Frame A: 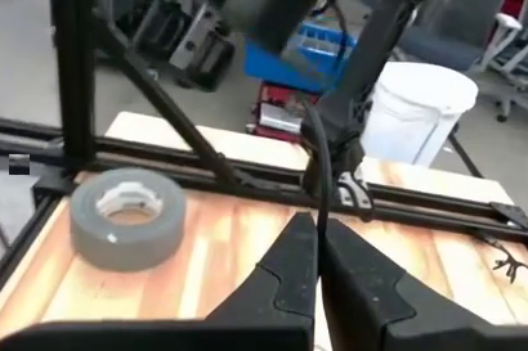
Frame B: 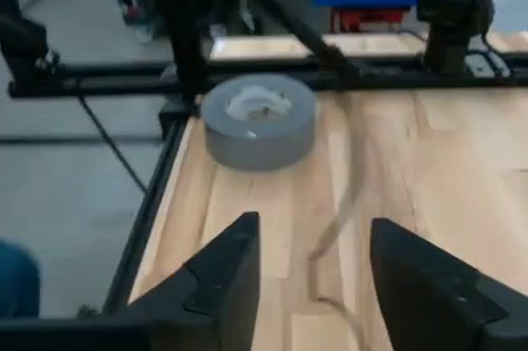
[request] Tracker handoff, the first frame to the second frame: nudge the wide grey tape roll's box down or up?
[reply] up
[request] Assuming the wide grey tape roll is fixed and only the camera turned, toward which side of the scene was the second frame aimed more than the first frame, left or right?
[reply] left
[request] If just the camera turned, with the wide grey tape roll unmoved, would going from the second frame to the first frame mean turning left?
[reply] no
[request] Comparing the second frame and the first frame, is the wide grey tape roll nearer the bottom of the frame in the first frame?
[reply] yes
